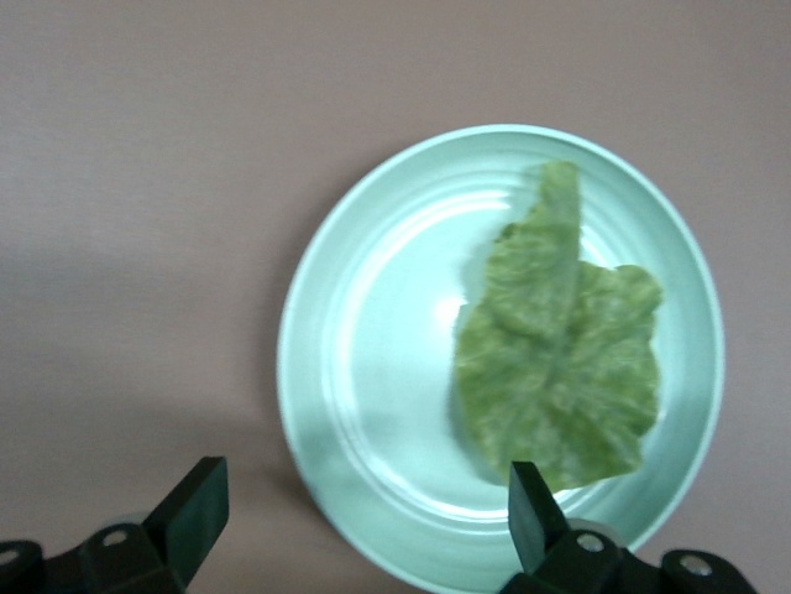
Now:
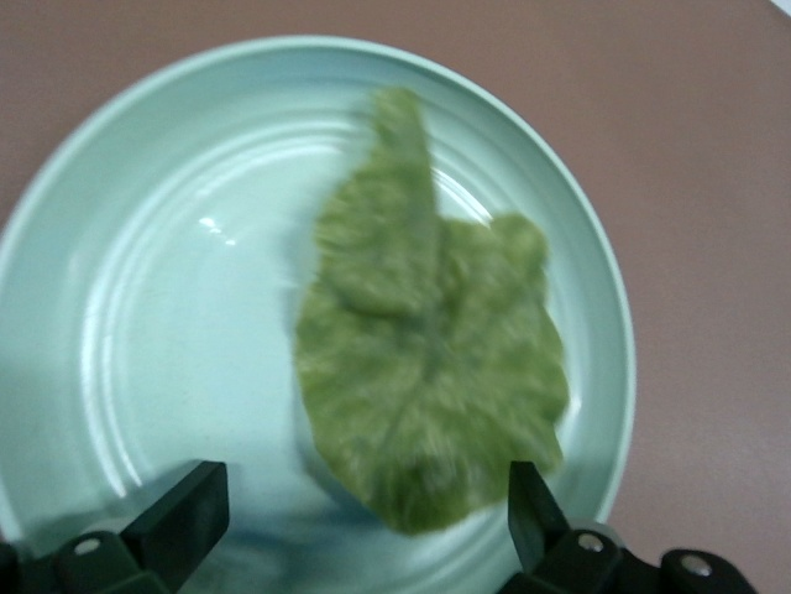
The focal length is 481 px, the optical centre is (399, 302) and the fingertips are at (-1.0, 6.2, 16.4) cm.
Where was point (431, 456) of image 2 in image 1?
[541, 442]
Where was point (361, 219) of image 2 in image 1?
[519, 263]
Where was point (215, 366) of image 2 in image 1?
[403, 357]
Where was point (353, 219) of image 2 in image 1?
[513, 262]
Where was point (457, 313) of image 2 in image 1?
[578, 339]
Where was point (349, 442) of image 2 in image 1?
[487, 422]
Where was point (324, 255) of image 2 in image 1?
[488, 287]
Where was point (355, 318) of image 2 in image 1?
[502, 333]
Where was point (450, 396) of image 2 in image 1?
[561, 400]
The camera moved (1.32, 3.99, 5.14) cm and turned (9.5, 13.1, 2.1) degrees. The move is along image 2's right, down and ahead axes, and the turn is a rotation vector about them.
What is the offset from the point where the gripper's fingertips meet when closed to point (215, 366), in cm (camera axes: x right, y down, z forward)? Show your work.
Same point in image 1: (403, 357)
Lens distortion: small
Without the rotation = (403, 357) rotated by (-9.5, -13.1, -2.1) degrees = (293, 445)
Parallax in y = 445 - 366 = 79 px
Pixels from centre = 445 - 302 = 143 px
Depth = (focal length * move down - pixels from centre * move ahead) / parallax = (481 * 3.99 - 143 * 5.14) / 79 = (1919.19 - 735.02) / 79 = 1184.17 / 79 = 15.0 cm
Right of the camera = (x - centre x) * depth / focal length = (215 - 399) * 15.0 / 481 = -5.7 cm
Down from the camera = (y - centre y) * depth / focal length = (366 - 302) * 15.0 / 481 = 2.0 cm
From the fingertips = (right, down, depth) - fingertips = (-5.7, 2.0, 15.0) - (-1.0, 6.2, 16.4) = (-4.7, -4.2, -1.4) cm
Between the fingers? no
